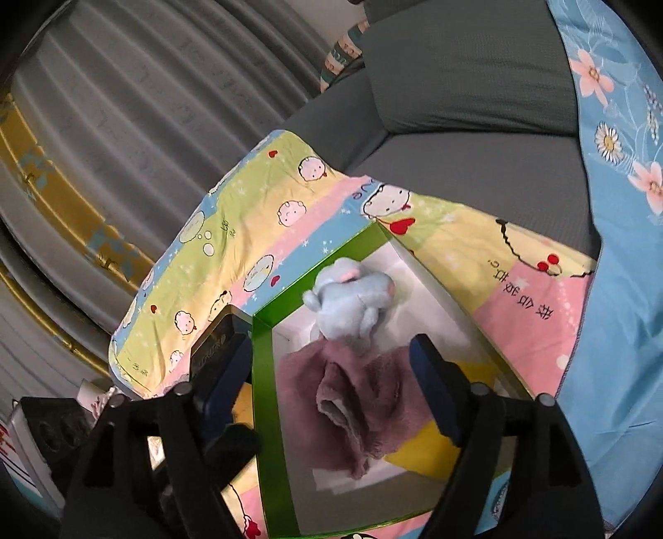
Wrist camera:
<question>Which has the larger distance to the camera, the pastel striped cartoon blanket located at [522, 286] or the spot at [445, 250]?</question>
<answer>The spot at [445, 250].</answer>
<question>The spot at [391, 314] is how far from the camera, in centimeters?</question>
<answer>27.6 cm.</answer>
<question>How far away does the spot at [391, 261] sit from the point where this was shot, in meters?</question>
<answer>0.315 m.</answer>
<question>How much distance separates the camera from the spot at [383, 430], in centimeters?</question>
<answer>15.6 cm.</answer>
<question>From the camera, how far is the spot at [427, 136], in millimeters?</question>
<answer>527 mm.</answer>
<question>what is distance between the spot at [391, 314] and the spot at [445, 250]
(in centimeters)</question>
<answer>10.3 cm.</answer>
